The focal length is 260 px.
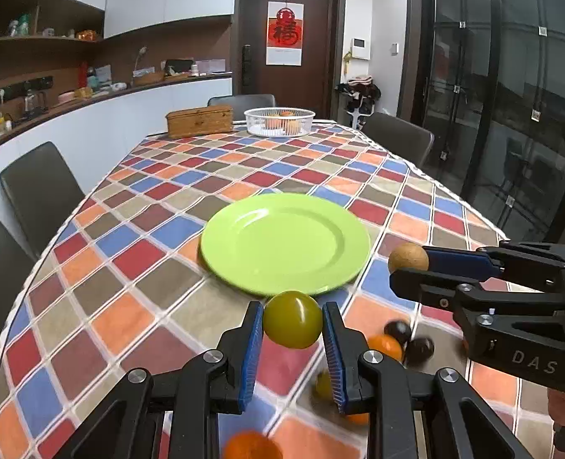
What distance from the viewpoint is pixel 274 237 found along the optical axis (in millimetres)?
352

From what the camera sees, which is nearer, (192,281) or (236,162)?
(192,281)

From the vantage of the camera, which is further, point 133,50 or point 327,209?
point 133,50

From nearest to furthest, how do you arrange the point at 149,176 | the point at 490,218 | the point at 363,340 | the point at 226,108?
the point at 363,340 → the point at 149,176 → the point at 226,108 → the point at 490,218

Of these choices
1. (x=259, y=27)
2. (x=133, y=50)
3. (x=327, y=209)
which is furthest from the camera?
(x=259, y=27)

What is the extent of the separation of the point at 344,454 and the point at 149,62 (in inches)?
95.99

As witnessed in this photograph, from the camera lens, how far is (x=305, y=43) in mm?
1958

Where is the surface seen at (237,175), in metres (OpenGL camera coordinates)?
(-0.098, 0.119, -0.549)

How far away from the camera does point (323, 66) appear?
2.116 metres

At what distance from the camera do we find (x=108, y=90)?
1.468 m

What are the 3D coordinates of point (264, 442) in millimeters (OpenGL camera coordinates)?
(-13, -136, -122)

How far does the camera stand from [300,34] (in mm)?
1895

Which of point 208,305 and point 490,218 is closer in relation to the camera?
point 208,305

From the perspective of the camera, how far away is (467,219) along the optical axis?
1.406ft

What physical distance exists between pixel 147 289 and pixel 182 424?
10.25 inches

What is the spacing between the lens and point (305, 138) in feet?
2.747

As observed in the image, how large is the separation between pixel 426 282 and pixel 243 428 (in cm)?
16.8

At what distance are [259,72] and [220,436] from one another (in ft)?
8.191

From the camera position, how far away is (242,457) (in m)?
0.111

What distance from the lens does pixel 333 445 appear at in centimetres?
13.9

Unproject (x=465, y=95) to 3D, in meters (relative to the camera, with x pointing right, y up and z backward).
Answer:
(1.149, 0.879, -1.158)

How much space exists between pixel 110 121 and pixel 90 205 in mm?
1390

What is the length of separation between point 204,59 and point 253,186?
1897mm
